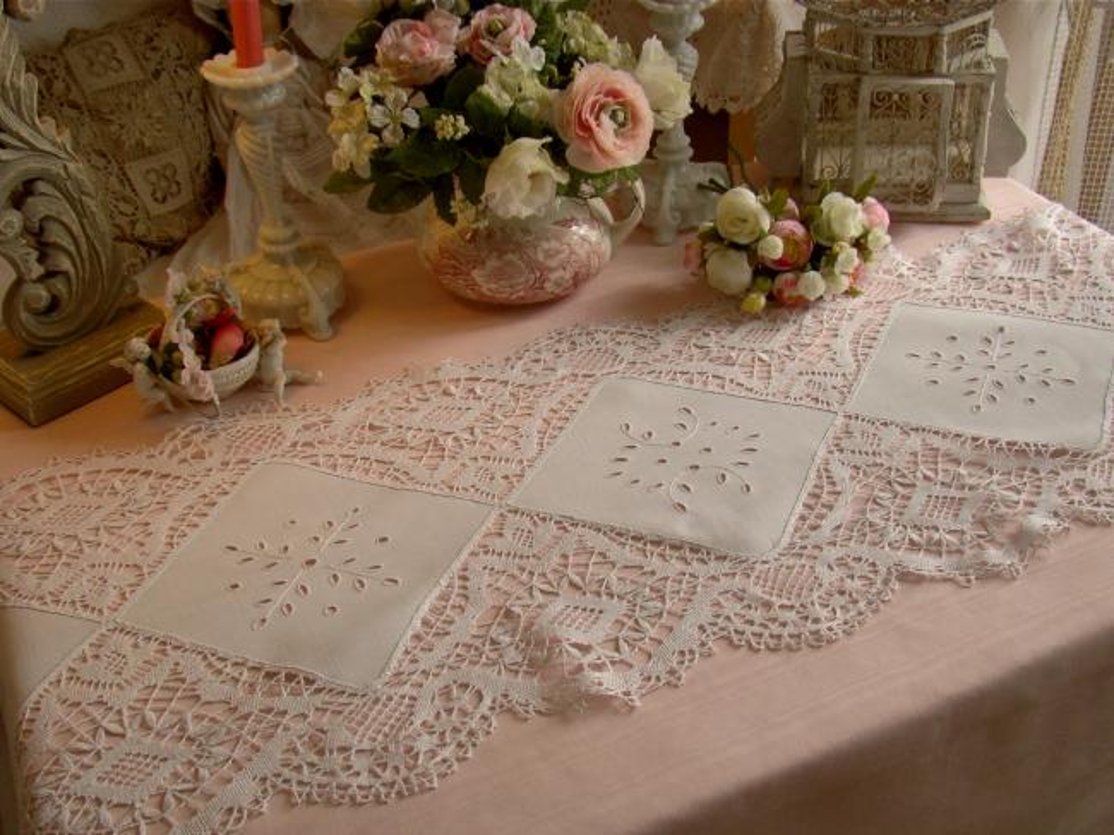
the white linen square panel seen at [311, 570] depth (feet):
4.2
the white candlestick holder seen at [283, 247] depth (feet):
4.9
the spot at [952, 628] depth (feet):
4.0
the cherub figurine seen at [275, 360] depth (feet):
4.7
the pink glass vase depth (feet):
4.8
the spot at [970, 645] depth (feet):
4.0
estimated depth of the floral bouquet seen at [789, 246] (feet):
4.8
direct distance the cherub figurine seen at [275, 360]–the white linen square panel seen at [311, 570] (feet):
0.7
